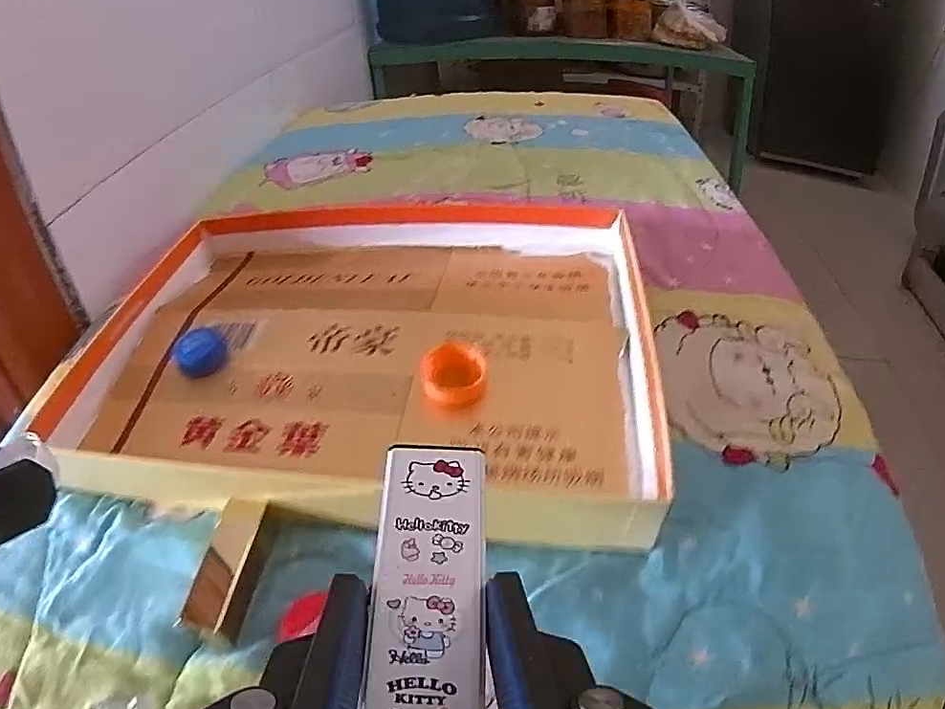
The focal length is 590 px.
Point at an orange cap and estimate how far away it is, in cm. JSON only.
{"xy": [453, 372], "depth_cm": 28.2}
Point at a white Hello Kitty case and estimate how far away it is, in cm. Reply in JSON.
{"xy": [422, 692], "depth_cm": 10.6}
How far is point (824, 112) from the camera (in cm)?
156.4
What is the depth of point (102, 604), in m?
0.22
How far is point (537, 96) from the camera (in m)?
0.67
